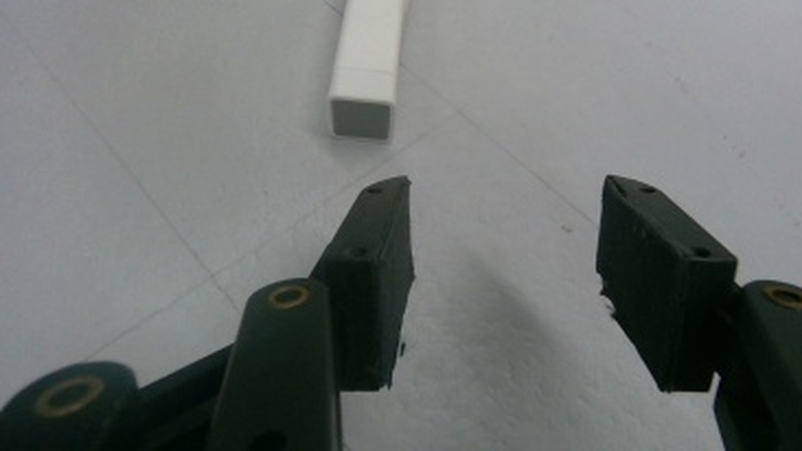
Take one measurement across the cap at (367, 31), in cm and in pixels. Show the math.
True size ~ 1.8 cm
Endpoints: (343, 28), (399, 35)
Size in the image = sqrt((399 - 343)**2 + (35 - 28)**2) = 56 px
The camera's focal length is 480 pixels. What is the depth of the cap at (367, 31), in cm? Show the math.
Depth = focal length * true size / size in the image = 480 * 1.8 / 56 = 15.4 cm
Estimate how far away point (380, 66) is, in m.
0.145
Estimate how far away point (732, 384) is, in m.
0.067
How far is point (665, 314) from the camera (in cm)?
7.4
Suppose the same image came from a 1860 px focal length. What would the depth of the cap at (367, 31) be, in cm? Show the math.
Depth = focal length * true size / size in the image = 1860 * 1.8 / 56 = 59.8 cm
